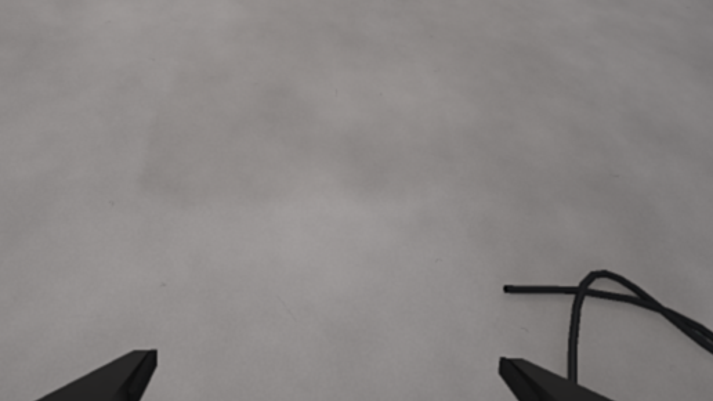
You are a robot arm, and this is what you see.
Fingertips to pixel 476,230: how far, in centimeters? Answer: 10.8 cm
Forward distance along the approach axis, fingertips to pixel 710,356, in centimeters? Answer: 5.6 cm
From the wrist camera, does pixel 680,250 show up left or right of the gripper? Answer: Right
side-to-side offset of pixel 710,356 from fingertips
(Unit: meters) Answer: 0.145 m to the right
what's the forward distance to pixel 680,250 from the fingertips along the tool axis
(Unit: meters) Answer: 0.087 m
